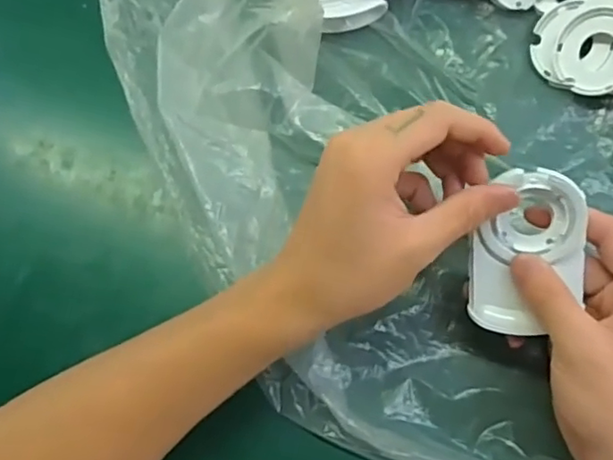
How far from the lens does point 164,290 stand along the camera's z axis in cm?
36.9

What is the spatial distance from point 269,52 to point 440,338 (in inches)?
7.98

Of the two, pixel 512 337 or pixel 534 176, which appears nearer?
pixel 534 176

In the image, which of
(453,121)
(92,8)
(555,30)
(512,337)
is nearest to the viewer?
(453,121)

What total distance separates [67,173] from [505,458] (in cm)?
32.1

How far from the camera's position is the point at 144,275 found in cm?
37.6

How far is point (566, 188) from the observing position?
10.95 inches

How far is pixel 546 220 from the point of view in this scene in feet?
0.969

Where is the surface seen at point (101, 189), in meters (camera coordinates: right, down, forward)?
(-0.129, -0.025, 0.396)

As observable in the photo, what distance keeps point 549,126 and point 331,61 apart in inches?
5.90

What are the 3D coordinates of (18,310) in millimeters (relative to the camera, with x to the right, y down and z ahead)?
(-170, 49, 370)

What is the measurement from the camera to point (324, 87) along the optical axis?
1.284ft

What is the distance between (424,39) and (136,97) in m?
0.196

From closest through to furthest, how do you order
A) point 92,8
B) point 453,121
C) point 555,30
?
1. point 453,121
2. point 555,30
3. point 92,8

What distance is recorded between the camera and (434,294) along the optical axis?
35.0 cm

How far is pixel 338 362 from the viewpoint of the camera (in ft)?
1.090

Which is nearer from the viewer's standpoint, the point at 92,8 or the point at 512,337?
the point at 512,337

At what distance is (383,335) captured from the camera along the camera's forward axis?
34.1cm

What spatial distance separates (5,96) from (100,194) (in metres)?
0.113

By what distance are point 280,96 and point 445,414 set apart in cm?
21.2

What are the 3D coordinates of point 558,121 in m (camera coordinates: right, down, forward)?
(0.166, -0.070, 0.381)

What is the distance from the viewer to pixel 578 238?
0.939ft

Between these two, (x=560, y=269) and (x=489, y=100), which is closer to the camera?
(x=560, y=269)
